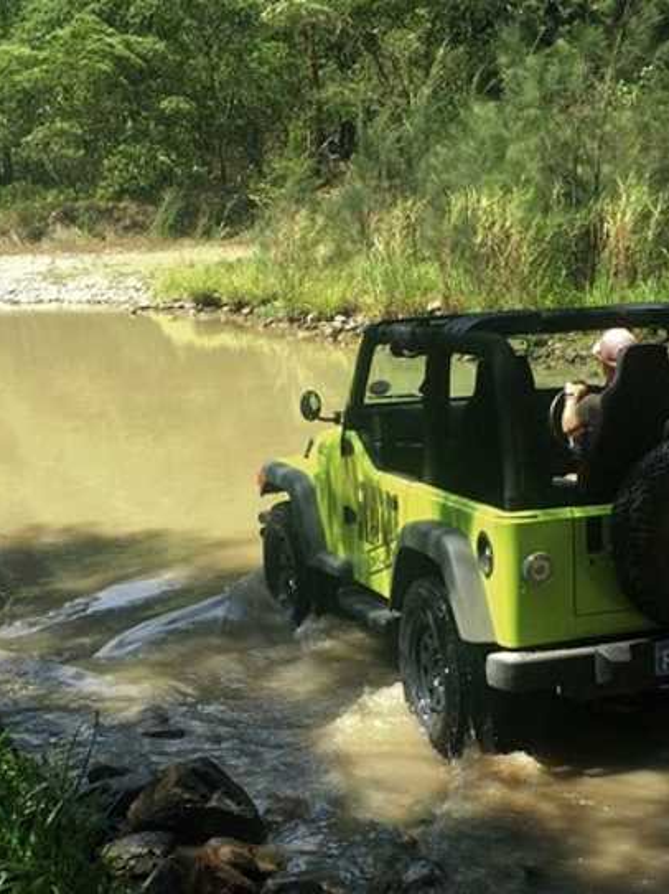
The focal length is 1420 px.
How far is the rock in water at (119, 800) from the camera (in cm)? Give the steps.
Opposite edges: (148, 770), (112, 825)
Real span: about 22.0 cm
Apparent span = sqrt((148 - 112)^2 + (825 - 770)^2) = 66 px
Depth = focal length * real span / apparent span = 1420 * 22.0 / 66 = 473.3 cm
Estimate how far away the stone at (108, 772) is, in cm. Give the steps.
Opposite edges: (87, 780), (130, 769)
Real span: about 15.7 cm
Apparent span = sqrt((130 - 87)^2 + (780 - 769)^2) = 44 px
Depth = focal length * real span / apparent span = 1420 * 15.7 / 44 = 506.7 cm
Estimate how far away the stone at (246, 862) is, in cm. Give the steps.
Opposite edges: (202, 851), (283, 867)
Real span: about 25.4 cm
Apparent span = sqrt((283 - 202)^2 + (867 - 851)^2) = 83 px
Depth = focal length * real span / apparent span = 1420 * 25.4 / 83 = 434.6 cm
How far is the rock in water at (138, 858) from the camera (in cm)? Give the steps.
Opposite edges: (103, 847), (175, 847)
Real span: about 21.2 cm
Apparent span = 175 - 103 = 72 px
Depth = focal length * real span / apparent span = 1420 * 21.2 / 72 = 418.1 cm
